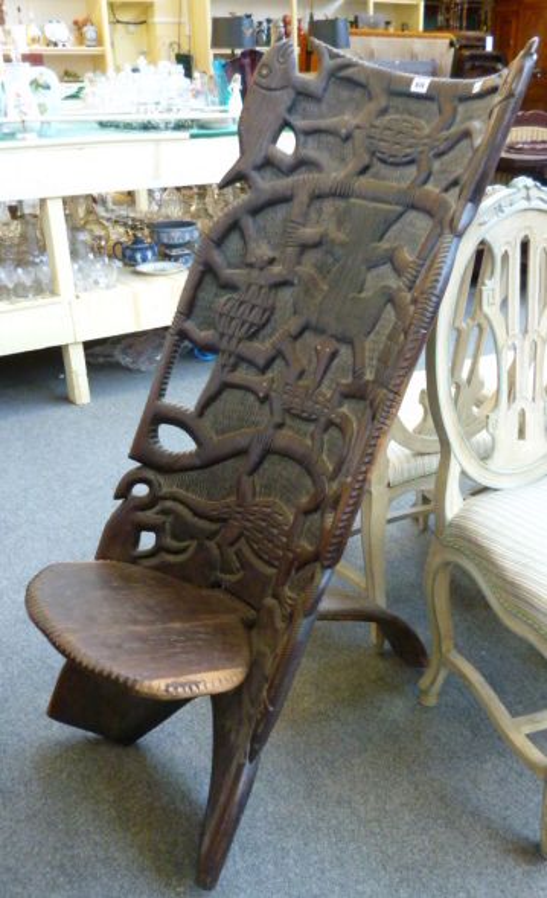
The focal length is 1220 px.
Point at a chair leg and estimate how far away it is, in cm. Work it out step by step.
Pixel: (226, 787)
Endpoints: (212, 888), (238, 691)
Size in the image = sqrt((238 - 212)^2 + (888 - 691)^2) = 199 px
Physical size ≈ 26.0 cm
Distance from the camera = focal length * physical size / size in the image = 1220 * 26.0 / 199 = 159.4 cm
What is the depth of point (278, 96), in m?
1.763
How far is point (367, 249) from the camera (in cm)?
164.2
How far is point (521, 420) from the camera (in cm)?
189.1
